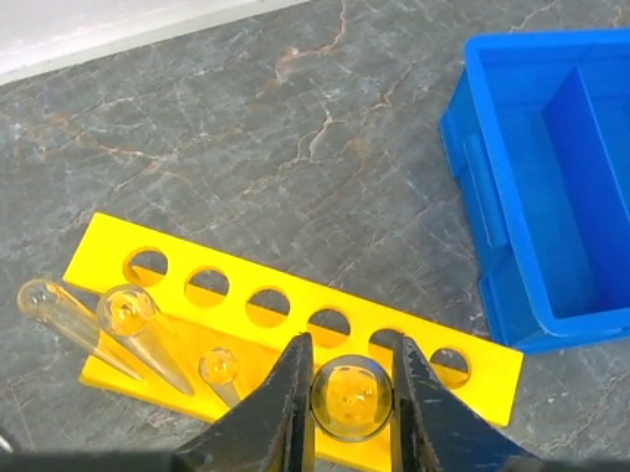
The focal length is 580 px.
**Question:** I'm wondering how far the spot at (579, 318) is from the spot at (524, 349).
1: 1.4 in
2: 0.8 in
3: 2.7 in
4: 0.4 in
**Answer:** 3

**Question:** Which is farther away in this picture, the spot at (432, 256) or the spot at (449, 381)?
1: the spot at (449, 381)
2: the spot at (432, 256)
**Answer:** 2

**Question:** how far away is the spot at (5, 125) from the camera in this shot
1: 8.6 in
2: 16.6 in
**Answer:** 2

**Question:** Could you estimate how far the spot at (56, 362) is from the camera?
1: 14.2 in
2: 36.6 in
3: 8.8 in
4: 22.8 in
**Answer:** 1

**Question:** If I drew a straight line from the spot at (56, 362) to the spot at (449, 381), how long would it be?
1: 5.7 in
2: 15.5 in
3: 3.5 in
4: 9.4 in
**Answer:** 4

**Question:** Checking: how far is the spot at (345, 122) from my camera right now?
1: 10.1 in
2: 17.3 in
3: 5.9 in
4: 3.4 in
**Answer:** 2

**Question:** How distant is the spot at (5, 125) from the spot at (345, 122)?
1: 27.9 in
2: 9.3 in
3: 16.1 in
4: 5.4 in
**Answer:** 2

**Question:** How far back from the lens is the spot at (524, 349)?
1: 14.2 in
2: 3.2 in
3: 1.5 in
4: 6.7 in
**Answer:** 1

